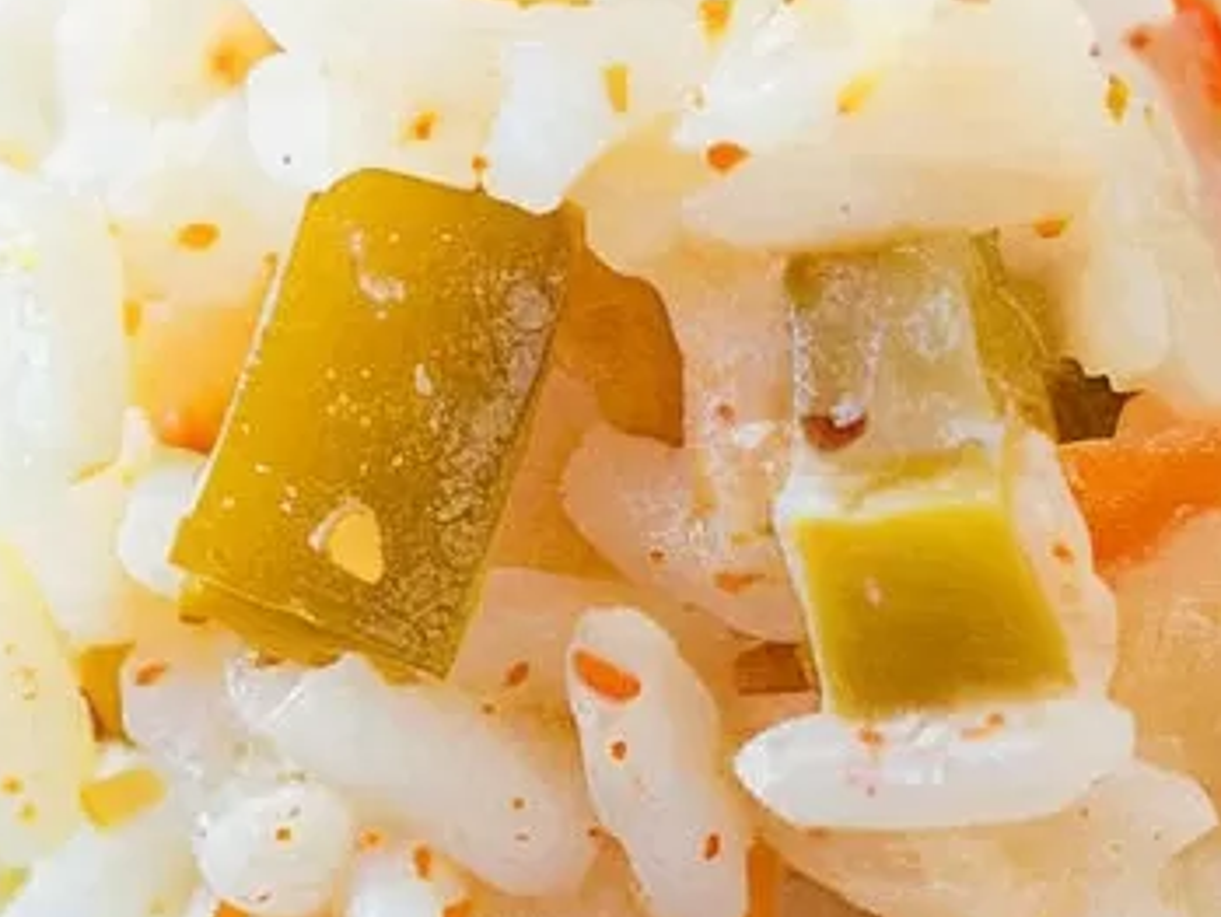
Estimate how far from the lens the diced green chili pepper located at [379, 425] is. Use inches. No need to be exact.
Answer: Approximately 6 in.
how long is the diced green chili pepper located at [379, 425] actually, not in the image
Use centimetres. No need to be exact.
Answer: I'd say 1 cm.
